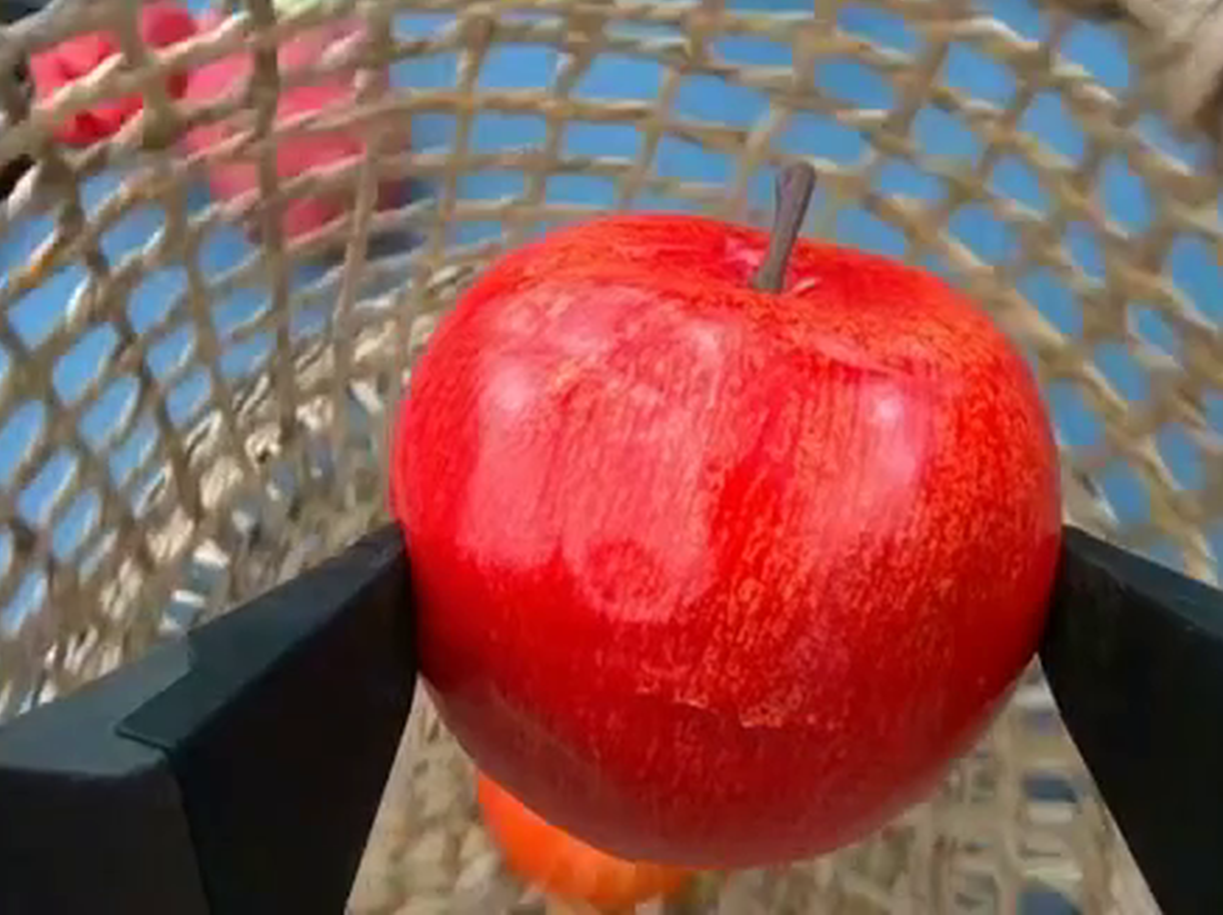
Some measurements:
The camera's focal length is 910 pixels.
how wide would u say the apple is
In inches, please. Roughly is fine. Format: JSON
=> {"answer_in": 3}
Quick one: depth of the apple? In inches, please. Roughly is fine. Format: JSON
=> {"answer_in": 3}
